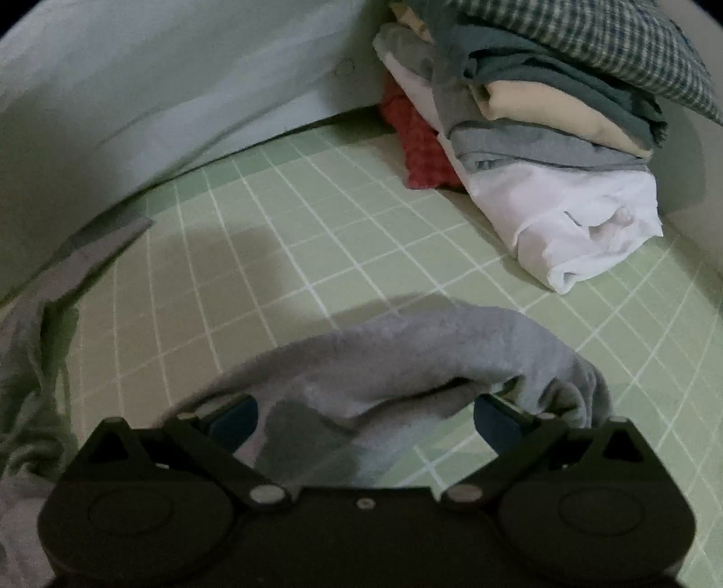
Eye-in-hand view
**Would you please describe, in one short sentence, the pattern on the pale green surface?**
It has a grid of thin white lines.

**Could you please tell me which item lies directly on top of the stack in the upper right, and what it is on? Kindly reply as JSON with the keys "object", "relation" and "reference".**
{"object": "dark checked fabric item", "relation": "on", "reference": "stack of folded cloth"}

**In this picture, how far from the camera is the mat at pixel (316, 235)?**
About 257 mm.

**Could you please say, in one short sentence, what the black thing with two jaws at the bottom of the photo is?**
It is a gripper.

